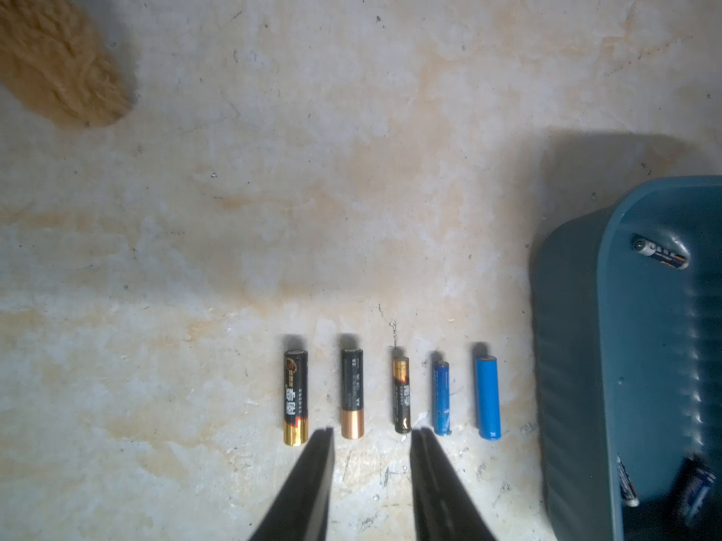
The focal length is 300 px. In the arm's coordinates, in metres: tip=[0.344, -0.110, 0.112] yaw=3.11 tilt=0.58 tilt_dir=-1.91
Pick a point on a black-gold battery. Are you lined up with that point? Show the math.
Black-gold battery: at (401, 361)
Going straight down, the gripper lands at: (354, 374)
Gap right in the image ≈ 0.030 m
Gap up in the image ≈ 0.005 m
Image right, in the arm's axes = (cos(yaw), sin(yaw)) = (cos(3.11), sin(3.11)) = (-1.000, 0.032)
Image up, in the arm's axes = (-sin(yaw), cos(yaw)) = (-0.032, -1.000)
Move = gap right * image right + gap up * image up = 0.030 * (-1.000, 0.032) + 0.005 * (-0.032, -1.000) = (-0.030, -0.004) m
Goal = tip + move = (0.344, -0.110) + (-0.030, -0.004) = (0.314, -0.114) m
Length of the move = sqrt((-0.030)^2 + (-0.004)^2) = 0.030 m
Lined up (within 0.02 m)? 0.030 >= 0.02, so no
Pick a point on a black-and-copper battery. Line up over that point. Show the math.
Black-and-copper battery: at (296, 431)
Going straight down, the gripper lands at: (354, 374)
Gap right in the image ≈ -0.033 m
Gap up in the image ≈ -0.028 m
Image right, in the arm's axes = (cos(yaw), sin(yaw)) = (cos(3.11), sin(3.11)) = (-1.000, 0.032)
Image up, in the arm's axes = (-sin(yaw), cos(yaw)) = (-0.032, -1.000)
Move = gap right * image right + gap up * image up = -0.033 * (-1.000, 0.032) + (-0.028) * (-0.032, -1.000) = (0.034, 0.027) m
Goal = tip + move = (0.344, -0.110) + (0.034, 0.027) = (0.378, -0.083) m
Length of the move = sqrt(0.034^2 + 0.027^2) = 0.043 m
Lined up to begin with (within 0.02 m)? 0.043 >= 0.02, so no
